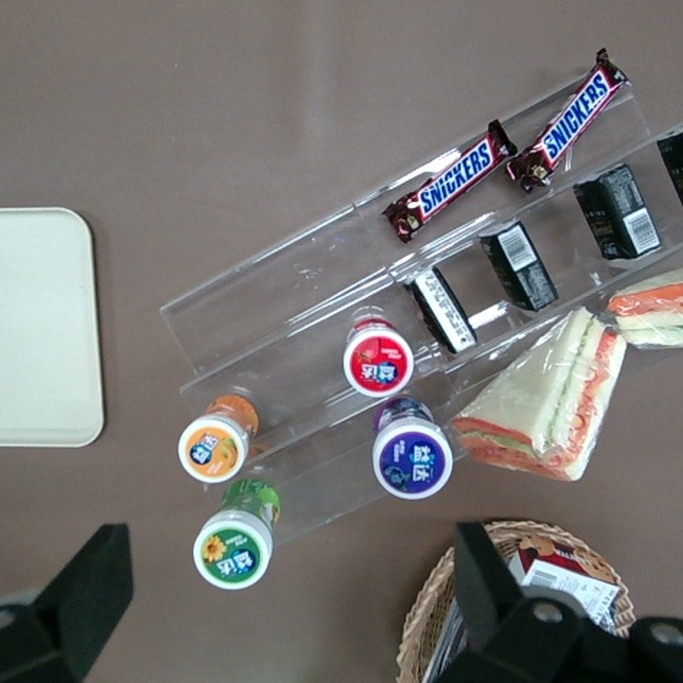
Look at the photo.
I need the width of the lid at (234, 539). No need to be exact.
2 in
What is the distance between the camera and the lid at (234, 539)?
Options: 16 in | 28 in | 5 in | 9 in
16 in
